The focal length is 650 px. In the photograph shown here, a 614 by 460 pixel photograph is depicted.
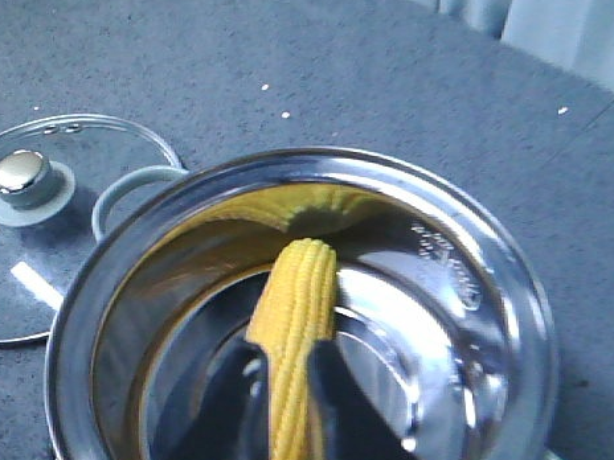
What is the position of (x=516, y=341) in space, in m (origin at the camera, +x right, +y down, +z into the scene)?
(0.097, 0.052, 0.307)

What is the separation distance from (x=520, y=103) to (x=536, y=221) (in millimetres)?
132

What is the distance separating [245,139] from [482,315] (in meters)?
0.312

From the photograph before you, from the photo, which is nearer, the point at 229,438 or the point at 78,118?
the point at 229,438

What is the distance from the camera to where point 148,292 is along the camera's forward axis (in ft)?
1.185

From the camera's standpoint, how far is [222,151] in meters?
0.576

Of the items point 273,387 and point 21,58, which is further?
point 21,58

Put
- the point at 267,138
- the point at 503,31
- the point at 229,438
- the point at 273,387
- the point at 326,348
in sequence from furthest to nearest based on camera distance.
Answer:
the point at 503,31
the point at 267,138
the point at 273,387
the point at 326,348
the point at 229,438

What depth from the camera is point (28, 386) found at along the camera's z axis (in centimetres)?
44.5

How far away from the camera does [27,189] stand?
47.6cm

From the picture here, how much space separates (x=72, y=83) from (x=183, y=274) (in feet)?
1.191

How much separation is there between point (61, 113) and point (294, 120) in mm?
231

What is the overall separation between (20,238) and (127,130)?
5.52 inches

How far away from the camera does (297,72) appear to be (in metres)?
0.636

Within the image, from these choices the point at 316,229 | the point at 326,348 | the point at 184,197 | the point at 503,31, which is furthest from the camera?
the point at 503,31

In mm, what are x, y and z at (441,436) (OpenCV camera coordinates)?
(71, 110, 352)

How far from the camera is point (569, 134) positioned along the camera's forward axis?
55.4 centimetres

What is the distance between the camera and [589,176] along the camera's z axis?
52.5 centimetres

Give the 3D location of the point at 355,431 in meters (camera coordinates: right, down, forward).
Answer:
(0.006, 0.026, 0.085)

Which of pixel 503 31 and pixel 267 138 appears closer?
pixel 267 138

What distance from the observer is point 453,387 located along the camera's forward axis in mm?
360

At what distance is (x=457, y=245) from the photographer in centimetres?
34.4

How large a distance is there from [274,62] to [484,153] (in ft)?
0.761
